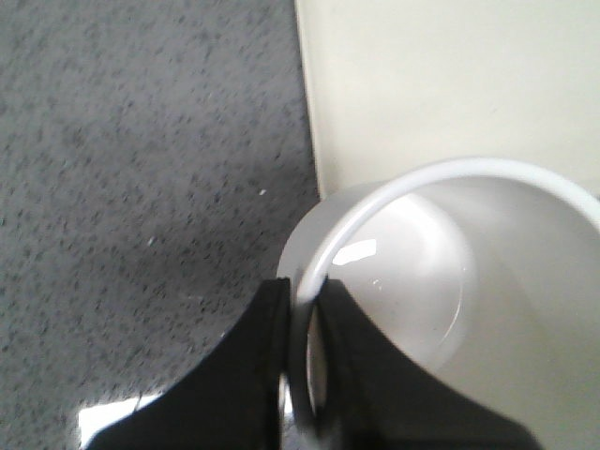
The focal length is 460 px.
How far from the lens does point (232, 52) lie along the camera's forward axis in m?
0.29

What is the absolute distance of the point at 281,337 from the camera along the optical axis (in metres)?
0.10

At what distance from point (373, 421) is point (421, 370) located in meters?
0.02

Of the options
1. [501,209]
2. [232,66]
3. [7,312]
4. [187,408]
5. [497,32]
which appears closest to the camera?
[187,408]

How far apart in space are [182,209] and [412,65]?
177 mm

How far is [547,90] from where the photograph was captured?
0.32 metres

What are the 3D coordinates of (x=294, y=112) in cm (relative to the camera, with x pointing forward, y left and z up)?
(29.2, 0.4, 5.9)

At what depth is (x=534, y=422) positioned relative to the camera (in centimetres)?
14.6

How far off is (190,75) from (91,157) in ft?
0.25

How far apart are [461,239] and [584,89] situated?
21.3 cm

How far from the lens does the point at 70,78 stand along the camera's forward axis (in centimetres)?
27.2

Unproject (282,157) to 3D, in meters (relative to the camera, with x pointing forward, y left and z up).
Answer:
(0.286, 0.011, 0.029)

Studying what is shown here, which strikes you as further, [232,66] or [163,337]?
[232,66]

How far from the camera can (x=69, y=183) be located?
26.2cm

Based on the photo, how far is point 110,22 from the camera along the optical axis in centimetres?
28.2

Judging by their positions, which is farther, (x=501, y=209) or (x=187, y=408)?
(x=501, y=209)

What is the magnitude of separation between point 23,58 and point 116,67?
0.05 metres

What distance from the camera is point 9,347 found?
24.4 centimetres

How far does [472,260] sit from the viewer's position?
188 mm

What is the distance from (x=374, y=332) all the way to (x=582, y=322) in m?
0.09

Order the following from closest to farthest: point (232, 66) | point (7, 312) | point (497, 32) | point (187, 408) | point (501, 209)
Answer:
point (187, 408)
point (501, 209)
point (7, 312)
point (232, 66)
point (497, 32)

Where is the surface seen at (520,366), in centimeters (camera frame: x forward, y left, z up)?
(16.0, -7.6, -5.6)
